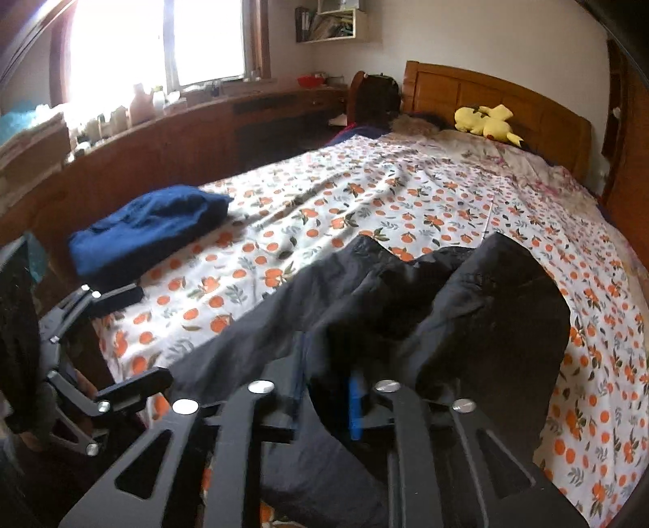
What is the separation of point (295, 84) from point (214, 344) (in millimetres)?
2206

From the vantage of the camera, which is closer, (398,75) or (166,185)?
(166,185)

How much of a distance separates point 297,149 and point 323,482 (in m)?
1.587

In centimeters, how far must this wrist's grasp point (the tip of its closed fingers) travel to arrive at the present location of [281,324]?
11.8

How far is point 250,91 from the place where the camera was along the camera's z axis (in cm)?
137.0

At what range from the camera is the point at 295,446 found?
0.511 ft

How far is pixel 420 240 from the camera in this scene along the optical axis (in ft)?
1.416

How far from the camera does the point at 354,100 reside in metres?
1.044

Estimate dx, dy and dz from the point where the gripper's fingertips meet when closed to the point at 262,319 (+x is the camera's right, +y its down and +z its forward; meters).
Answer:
(-0.065, 0.006, 0.112)

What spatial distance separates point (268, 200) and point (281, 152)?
1008 millimetres

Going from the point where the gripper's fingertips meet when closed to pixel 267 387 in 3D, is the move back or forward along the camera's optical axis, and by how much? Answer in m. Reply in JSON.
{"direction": "back", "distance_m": 0.052}

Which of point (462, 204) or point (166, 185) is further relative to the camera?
point (166, 185)

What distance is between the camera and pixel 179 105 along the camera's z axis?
2.679ft

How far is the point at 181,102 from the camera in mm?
814

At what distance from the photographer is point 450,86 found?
1228 millimetres

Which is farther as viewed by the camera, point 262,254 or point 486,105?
point 486,105

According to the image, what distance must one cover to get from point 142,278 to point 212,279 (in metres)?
0.136

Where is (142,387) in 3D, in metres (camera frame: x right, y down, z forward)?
(-0.106, 0.065, 0.105)

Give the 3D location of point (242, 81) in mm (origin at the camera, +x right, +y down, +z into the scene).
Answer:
(-591, -1367, 1293)

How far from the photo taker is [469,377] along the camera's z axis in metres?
0.172

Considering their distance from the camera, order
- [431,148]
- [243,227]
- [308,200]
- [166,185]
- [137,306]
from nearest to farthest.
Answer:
[137,306] → [243,227] → [308,200] → [166,185] → [431,148]

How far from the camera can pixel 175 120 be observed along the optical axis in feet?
2.571

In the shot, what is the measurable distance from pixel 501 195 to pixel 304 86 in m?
1.778

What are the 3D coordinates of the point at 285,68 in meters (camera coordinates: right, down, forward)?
(-0.333, -1.687, 1.493)

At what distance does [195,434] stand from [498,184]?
99.7 cm

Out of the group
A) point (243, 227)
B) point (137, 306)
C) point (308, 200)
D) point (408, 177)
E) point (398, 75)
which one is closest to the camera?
point (137, 306)

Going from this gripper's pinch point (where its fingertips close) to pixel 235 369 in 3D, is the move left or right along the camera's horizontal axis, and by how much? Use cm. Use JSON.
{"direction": "left", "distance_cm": 8.1}
